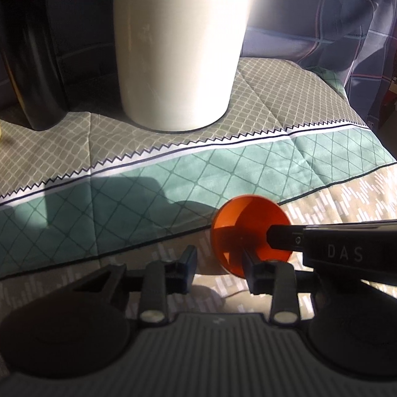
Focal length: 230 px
Looking at this photo, what's the depth of the spot at [161, 116]? (in centimetres) Number only. Answer: 24
For this image, determine the depth of the small orange bowl at pixel [247, 223]. (in centimetres) Number only. Answer: 16
Could you tell me how far apart the small orange bowl at pixel [247, 223] and the spot at [147, 178] really are? (in centimetres) Number only. Answer: 11
distance camera the patterned cloth at pixel [308, 153]
(in centimetres) Number only. Answer: 25
What's the z-distance of the tall white jug at pixel [179, 61] from the camera? (in centimetres) Number only. Answer: 18
Does the spot at [60, 168] or the spot at [82, 64] sit farther from the camera? Answer: spot at [82, 64]
dist the tall white jug at pixel [179, 61] to the patterned cloth at pixel [308, 153]? (in centimetres) Number only. Answer: 18
